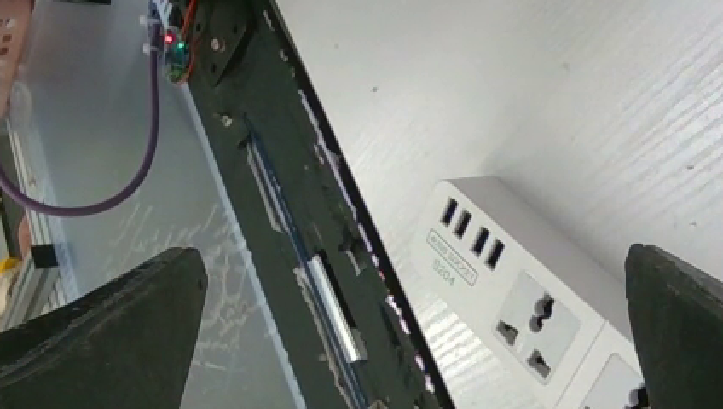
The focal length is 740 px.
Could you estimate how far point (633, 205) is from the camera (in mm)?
283

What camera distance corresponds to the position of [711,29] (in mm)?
252

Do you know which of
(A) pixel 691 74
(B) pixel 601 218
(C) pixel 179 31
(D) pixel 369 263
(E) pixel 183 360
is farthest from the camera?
(C) pixel 179 31

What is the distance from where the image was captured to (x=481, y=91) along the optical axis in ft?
1.125

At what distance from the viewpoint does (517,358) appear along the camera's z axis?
29.5 centimetres

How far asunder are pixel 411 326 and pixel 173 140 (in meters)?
0.302

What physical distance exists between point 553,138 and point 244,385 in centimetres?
31.9

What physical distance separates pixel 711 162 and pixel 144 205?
1.686 feet

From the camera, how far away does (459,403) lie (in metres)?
0.366

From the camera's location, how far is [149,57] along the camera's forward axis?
24.46 inches

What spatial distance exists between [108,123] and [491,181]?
49.7 centimetres

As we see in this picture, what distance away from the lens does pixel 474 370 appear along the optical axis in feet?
1.170

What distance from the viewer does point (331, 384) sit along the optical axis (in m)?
0.448

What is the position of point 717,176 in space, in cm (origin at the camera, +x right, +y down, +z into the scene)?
(12.8, -1.0, 25.5)

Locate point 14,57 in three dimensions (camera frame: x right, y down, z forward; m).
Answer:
(-0.427, -0.183, 0.936)

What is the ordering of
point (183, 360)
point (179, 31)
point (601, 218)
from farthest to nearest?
1. point (179, 31)
2. point (601, 218)
3. point (183, 360)

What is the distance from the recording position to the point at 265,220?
1.640 feet

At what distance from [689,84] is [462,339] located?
0.166m

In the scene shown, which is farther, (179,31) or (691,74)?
(179,31)

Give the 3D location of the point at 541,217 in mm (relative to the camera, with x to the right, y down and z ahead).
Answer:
(79, 6, 318)

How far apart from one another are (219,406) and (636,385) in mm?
386

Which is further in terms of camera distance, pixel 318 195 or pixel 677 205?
pixel 318 195

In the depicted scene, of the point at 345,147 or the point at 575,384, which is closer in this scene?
the point at 575,384
